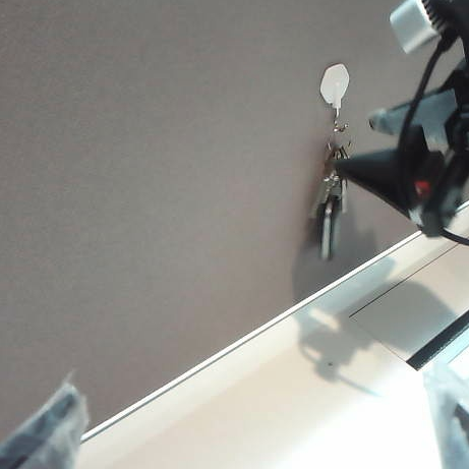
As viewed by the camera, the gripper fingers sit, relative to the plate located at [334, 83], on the left.
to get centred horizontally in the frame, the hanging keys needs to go left.
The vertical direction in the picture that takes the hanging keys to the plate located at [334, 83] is up.
